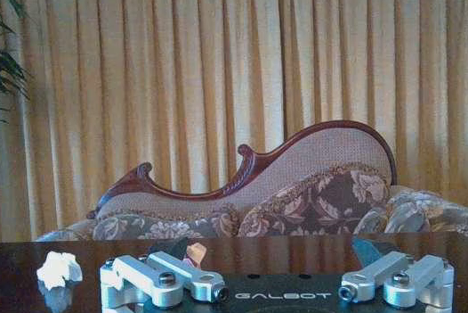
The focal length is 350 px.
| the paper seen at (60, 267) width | 0.059 m |
